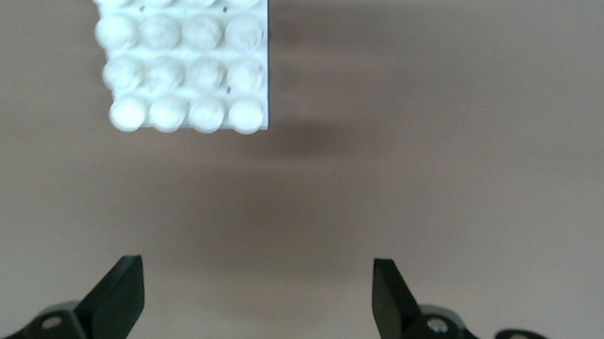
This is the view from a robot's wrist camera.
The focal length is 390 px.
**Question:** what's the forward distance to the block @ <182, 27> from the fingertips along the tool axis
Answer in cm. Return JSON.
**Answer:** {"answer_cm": 14.4}

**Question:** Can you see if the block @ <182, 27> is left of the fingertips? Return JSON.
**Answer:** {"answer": true}

